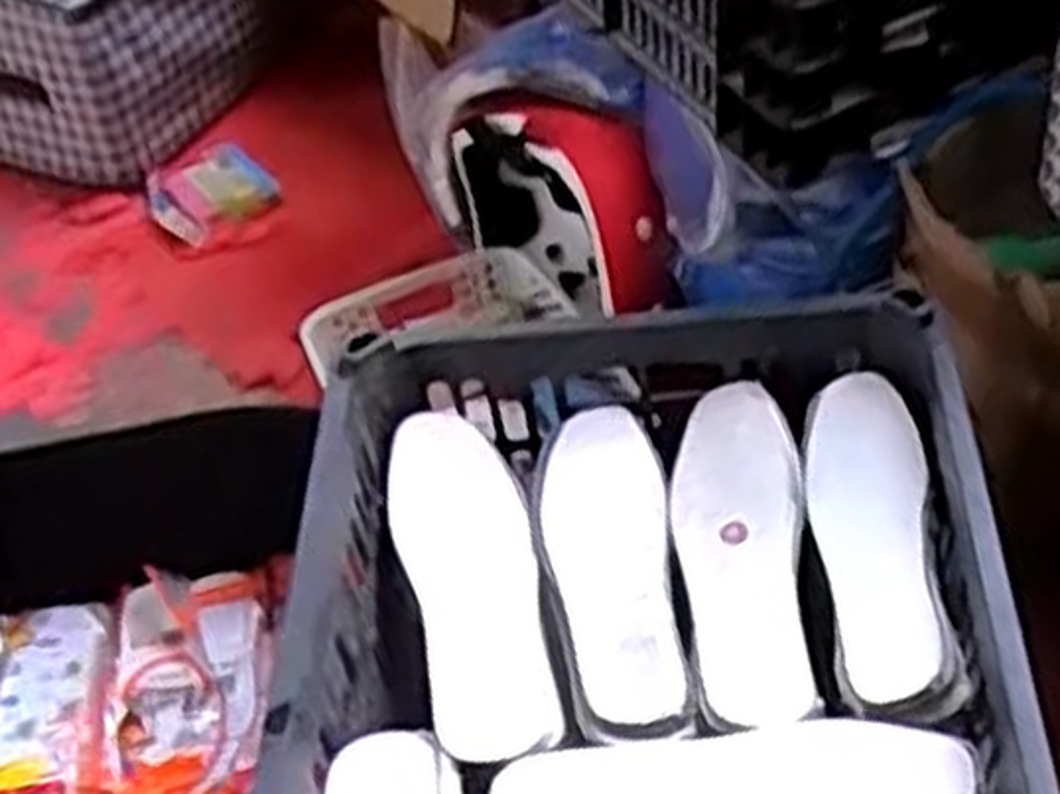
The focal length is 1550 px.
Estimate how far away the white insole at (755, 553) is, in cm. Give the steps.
Edges: (728, 382), (757, 727)
Physical size: about 18.2 cm
Size in pixels = sqrt((757 - 728)^2 + (727 - 382)^2) = 346 px
Distance from the camera = focal length * physical size / size in pixels = 1550 * 18.2 / 346 = 81.5 cm
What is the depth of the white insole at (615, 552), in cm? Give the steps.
Edges: (588, 409), (634, 737)
Physical size: about 17.5 cm
Size in pixels = sqrt((634 - 588)^2 + (737 - 409)^2) = 331 px
Distance from the camera = focal length * physical size / size in pixels = 1550 * 17.5 / 331 = 81.9 cm
